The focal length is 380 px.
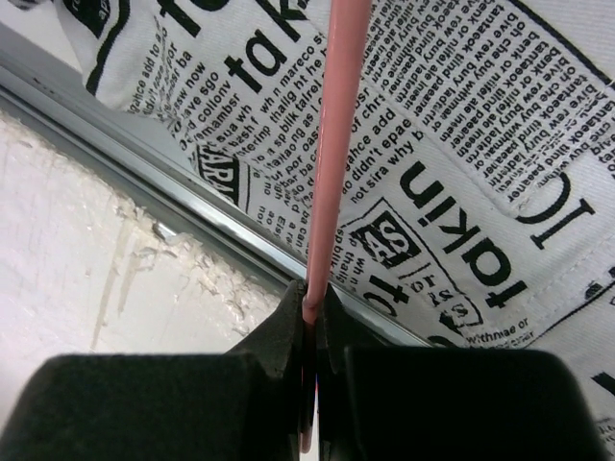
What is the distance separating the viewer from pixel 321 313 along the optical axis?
0.352ft

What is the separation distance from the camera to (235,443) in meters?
0.03

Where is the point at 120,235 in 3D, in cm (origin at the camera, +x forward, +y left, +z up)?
(19.6, 10.0, -0.1)

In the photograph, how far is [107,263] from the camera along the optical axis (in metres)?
0.20

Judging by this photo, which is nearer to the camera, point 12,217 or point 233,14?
point 233,14

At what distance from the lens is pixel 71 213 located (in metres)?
0.20

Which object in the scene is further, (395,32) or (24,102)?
(24,102)

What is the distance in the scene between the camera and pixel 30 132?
0.20 meters

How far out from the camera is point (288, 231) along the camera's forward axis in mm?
165

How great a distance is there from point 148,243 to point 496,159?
0.16 m

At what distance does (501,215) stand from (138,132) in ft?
0.54

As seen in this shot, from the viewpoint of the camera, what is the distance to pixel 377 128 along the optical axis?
0.13 meters

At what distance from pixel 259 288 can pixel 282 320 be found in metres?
0.08

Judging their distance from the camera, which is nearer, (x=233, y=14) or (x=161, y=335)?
(x=233, y=14)

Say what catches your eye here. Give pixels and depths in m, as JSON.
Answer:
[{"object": "metal edge strip", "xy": [145, 183], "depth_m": 0.192}, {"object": "trousers", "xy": [461, 173], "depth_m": 0.124}]

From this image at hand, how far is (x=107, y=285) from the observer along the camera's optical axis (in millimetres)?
208

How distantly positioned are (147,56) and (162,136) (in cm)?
4.3

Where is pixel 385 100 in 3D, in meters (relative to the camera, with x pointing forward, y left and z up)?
(0.123, -0.024, 0.043)
